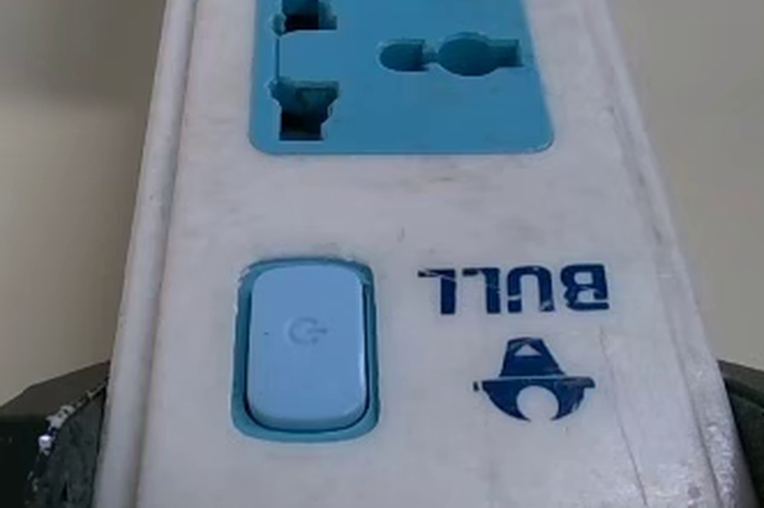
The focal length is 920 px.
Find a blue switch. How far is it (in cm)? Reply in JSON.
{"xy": [308, 347], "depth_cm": 8.1}
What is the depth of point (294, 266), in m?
0.09
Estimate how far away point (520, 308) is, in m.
0.08
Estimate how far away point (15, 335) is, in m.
0.10
